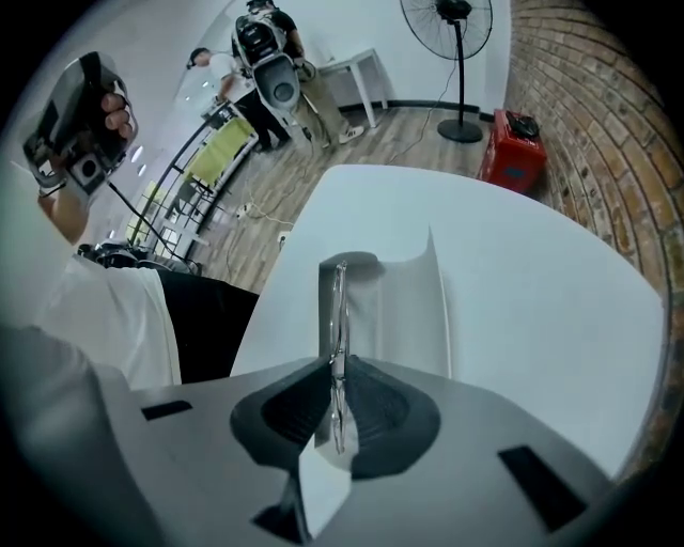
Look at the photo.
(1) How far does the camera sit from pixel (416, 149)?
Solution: Approximately 39.5 inches.
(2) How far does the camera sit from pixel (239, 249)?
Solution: Approximately 53.5 inches.
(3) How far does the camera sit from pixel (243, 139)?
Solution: Approximately 65.4 inches.
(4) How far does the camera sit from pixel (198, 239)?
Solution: Approximately 62.1 inches.
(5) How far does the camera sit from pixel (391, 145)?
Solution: Approximately 42.9 inches.
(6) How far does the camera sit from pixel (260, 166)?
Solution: Approximately 66.1 inches.
